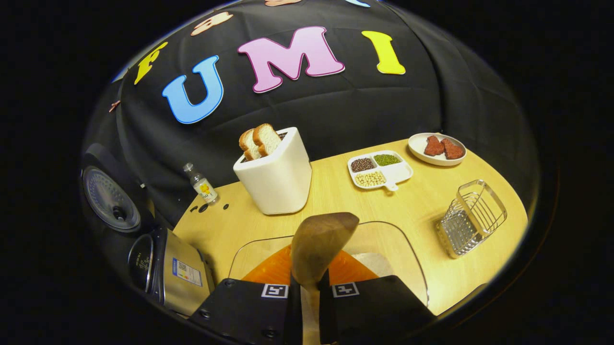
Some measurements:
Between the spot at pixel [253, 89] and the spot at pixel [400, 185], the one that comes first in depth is the spot at pixel [400, 185].
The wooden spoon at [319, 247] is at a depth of 76 millimeters.
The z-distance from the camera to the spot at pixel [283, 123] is 545 millimeters.
